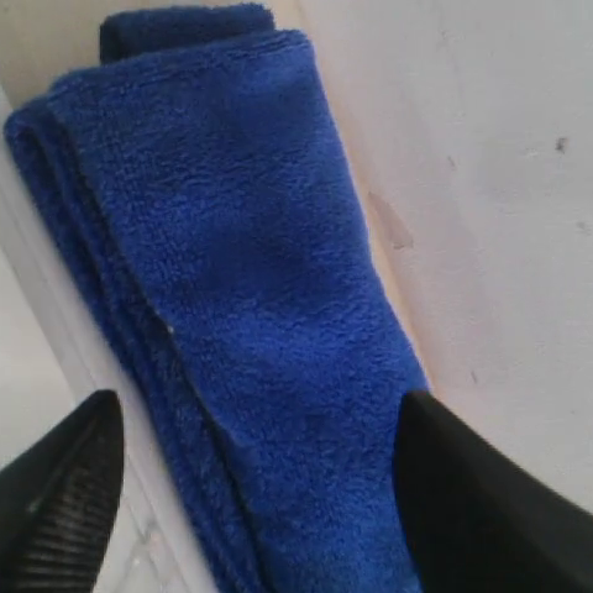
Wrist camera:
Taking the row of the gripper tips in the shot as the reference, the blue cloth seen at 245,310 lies above it.
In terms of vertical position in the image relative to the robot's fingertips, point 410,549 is further down.
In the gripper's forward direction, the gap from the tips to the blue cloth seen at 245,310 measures 2 centimeters.
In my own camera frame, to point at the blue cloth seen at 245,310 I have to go up.
